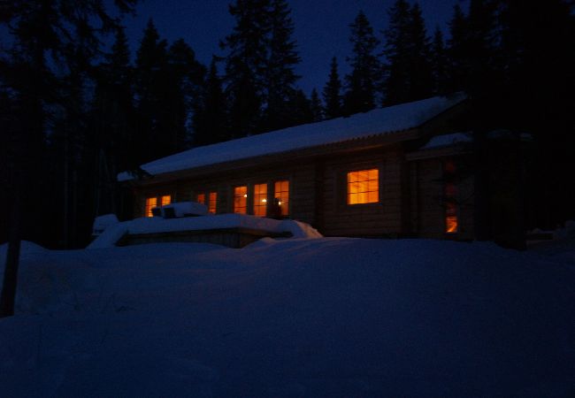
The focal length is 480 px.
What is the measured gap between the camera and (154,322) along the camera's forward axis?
547 cm

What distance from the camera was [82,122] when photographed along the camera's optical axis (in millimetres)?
8016

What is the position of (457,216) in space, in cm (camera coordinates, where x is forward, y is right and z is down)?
(1266, 450, 46)

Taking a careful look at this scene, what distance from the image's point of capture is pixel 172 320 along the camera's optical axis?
550cm

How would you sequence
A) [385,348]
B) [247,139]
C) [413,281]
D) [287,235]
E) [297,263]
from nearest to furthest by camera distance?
1. [385,348]
2. [413,281]
3. [297,263]
4. [287,235]
5. [247,139]

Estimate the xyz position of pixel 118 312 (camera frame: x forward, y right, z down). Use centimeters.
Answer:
(613, -217, 145)

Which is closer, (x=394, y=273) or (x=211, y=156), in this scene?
(x=394, y=273)

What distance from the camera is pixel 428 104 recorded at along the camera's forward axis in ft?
50.3

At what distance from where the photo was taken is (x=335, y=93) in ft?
139

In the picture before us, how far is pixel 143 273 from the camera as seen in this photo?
8477mm

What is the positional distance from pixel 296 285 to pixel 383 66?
38131 mm

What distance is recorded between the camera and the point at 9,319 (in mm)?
5871

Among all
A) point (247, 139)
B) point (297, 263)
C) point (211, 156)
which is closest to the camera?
point (297, 263)

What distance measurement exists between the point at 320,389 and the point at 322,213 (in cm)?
1109

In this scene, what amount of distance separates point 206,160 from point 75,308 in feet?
35.4

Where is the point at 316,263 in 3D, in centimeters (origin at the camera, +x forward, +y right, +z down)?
(765, 46, 102)

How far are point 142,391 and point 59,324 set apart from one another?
2386 millimetres

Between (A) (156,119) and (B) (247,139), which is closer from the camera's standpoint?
(B) (247,139)

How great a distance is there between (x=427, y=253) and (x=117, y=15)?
22.3 ft

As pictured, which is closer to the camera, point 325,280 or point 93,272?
point 325,280

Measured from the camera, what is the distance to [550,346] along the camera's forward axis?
452 centimetres

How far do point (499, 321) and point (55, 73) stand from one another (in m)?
7.47

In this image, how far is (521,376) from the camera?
12.7 ft
